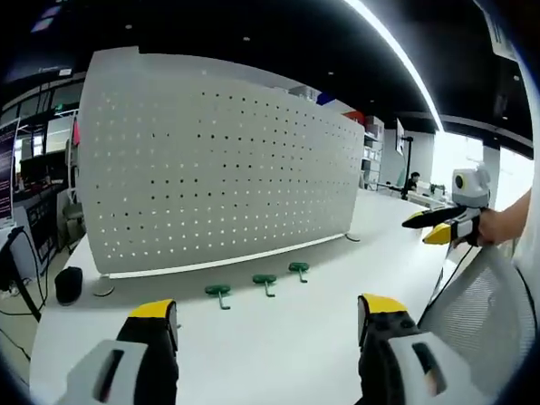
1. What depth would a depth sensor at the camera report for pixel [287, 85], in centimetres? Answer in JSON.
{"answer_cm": 305.4}
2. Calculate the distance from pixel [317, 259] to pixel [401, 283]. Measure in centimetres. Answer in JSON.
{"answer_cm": 22.2}
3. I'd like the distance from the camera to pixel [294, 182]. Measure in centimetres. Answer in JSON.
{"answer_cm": 43.2}
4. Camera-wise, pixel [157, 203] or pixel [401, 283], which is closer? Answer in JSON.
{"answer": "pixel [157, 203]"}
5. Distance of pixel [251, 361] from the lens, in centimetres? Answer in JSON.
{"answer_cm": 17.2}
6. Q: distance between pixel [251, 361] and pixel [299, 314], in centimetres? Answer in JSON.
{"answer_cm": 11.4}
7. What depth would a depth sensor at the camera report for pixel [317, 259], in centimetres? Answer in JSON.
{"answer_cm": 44.1}
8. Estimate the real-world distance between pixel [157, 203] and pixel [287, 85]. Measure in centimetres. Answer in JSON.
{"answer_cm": 354.7}
